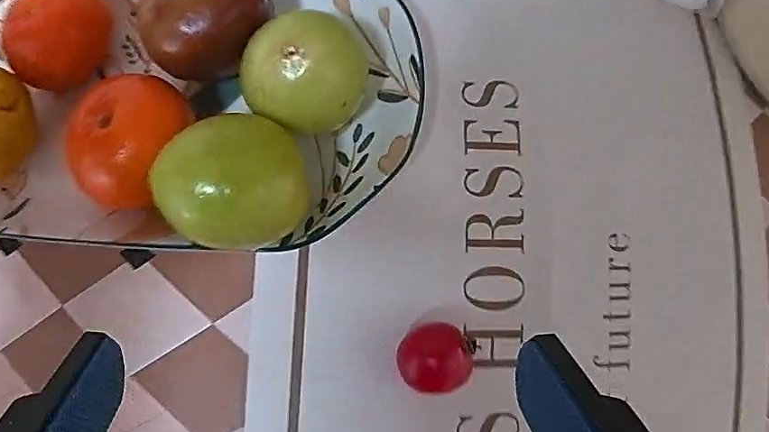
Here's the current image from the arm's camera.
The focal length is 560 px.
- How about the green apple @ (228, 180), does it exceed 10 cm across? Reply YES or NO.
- NO
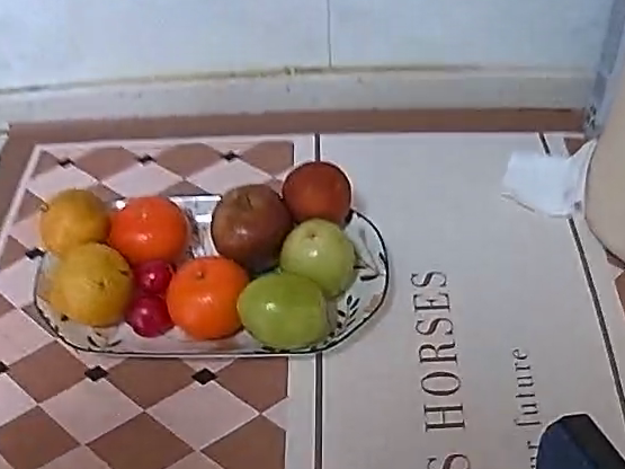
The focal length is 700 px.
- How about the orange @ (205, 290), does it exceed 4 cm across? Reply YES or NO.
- YES
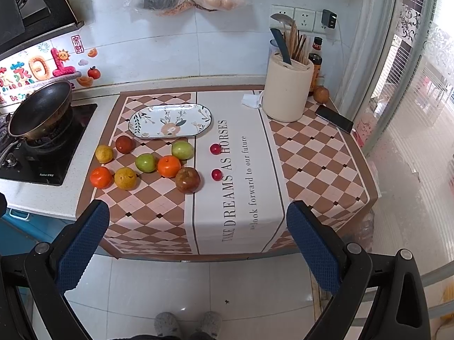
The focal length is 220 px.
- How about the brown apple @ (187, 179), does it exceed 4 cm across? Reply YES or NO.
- YES
